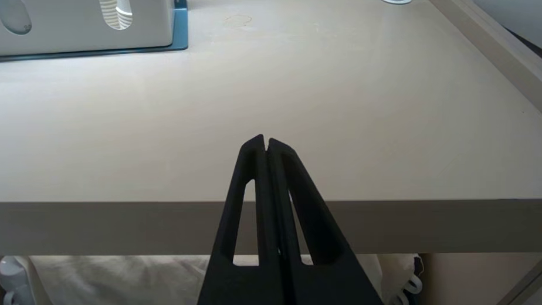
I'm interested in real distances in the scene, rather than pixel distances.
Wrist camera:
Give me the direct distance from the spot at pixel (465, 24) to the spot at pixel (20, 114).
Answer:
Straight-line distance, the spot at pixel (465, 24) to the spot at pixel (20, 114): 64.7 cm.
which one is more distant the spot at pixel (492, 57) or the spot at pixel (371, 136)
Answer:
Of the spot at pixel (492, 57) and the spot at pixel (371, 136), the more remote from the camera is the spot at pixel (492, 57).
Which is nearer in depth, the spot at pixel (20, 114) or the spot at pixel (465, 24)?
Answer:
Between the spot at pixel (20, 114) and the spot at pixel (465, 24), the lens is nearest to the spot at pixel (20, 114).
